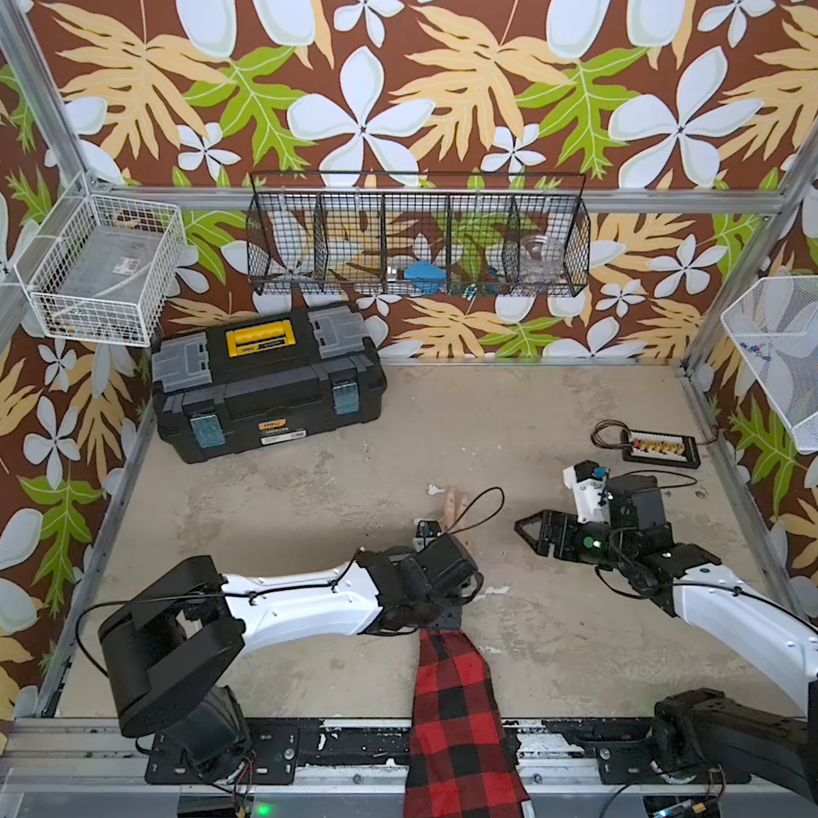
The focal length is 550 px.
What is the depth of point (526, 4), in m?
0.744
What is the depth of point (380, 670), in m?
0.832
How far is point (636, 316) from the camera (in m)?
1.168
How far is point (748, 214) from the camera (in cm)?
100.1
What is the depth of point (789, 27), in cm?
77.3
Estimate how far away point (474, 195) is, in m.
0.934
